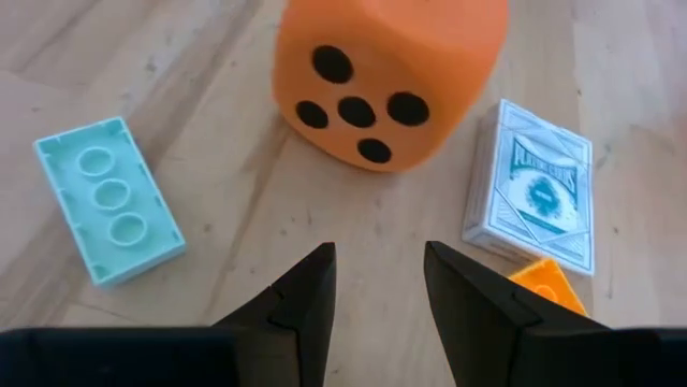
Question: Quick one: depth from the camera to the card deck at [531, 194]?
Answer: 18.3 cm.

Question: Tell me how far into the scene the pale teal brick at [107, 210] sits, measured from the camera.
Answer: 13.0 cm.

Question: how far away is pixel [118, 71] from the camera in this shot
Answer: 16.8 cm.

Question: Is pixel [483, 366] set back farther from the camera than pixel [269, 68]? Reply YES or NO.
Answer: NO.

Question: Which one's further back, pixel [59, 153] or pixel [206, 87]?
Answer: Pixel [206, 87].

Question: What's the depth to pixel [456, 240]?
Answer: 18.2 cm.

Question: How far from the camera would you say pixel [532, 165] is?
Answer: 19.2 cm.

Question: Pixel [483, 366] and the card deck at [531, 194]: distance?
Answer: 13.9 cm.

